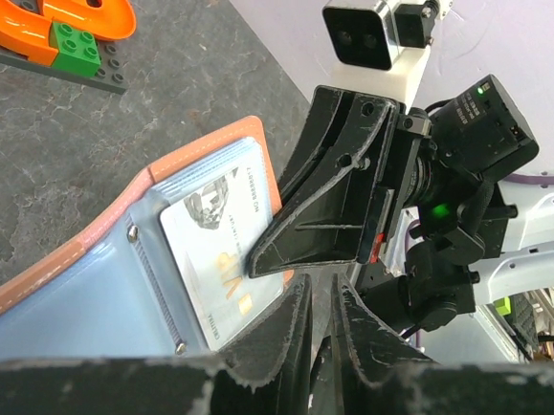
To blur out the green brick located at (73,42) for privacy, which half of the image should I blur, right or left? -> Left.
To tow the green brick located at (73,42) further from the centre of the photo, which side of it should the rope be tied to, left or right? -> Left.
Which image half, left or right, should the arm drop a lid in so it is on the other side from the part of the card holder located at (98,303)? -> Right.
